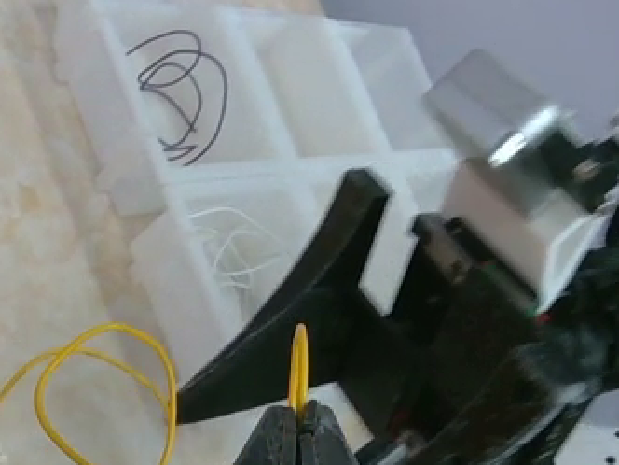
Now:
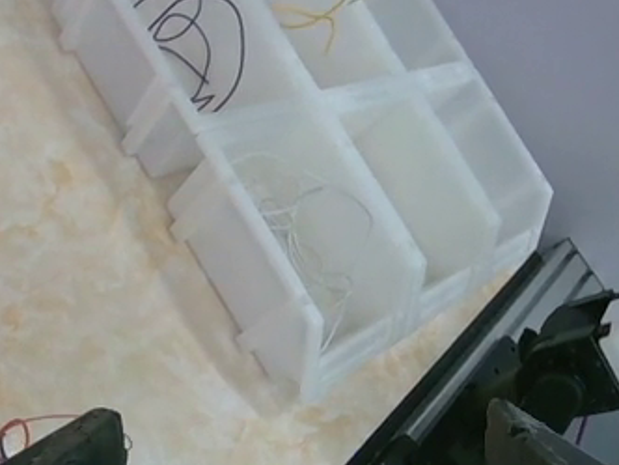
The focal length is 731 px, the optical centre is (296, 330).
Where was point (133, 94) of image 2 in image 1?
[112, 134]
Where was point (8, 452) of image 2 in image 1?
out of view
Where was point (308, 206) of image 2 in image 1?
[270, 266]
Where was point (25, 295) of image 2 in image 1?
out of view
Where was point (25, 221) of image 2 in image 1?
out of view
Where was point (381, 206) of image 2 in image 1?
hidden
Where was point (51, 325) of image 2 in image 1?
out of view
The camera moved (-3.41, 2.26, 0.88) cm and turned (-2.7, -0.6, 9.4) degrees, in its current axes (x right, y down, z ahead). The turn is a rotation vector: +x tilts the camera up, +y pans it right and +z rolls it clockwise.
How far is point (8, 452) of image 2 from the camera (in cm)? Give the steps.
Same point in image 1: out of view, so can't triangulate
Depth ≈ 39.2 cm
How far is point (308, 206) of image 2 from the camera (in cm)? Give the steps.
Same point in image 1: (270, 266)
Lens distortion: small
Corrected for the turn = (270, 266) rotated by (2.7, 0.6, -9.4) degrees = (265, 236)
Disparity in x = 265 - 308 = -43 px
Pixels from centre = 265 - 296 = -31 px
Depth = (focal length × move right - pixels from centre × move ahead) / disparity = (731 × (-3.41) - (-31) × 0.88) / (-43) = (-2492.71 - (-27.28)) / (-43) = -2465.43 / (-43) = 57.3 cm
